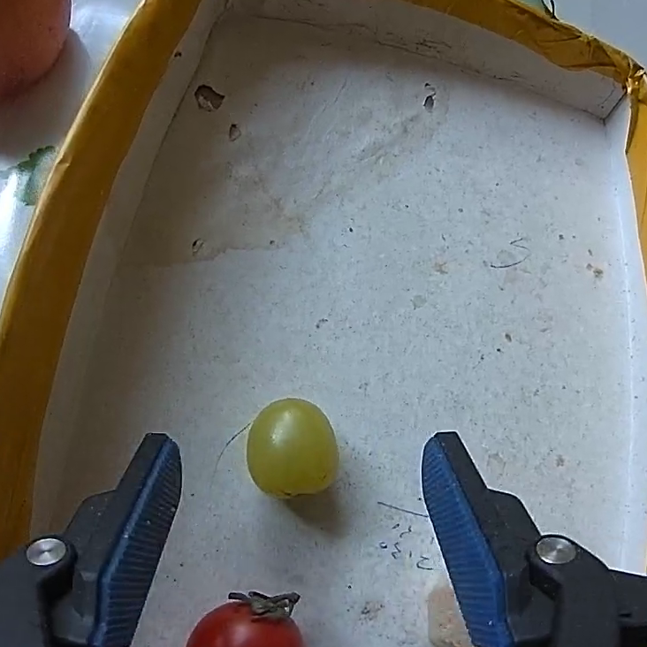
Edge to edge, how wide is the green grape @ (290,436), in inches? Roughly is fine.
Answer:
1in
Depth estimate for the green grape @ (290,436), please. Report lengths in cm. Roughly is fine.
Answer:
13cm
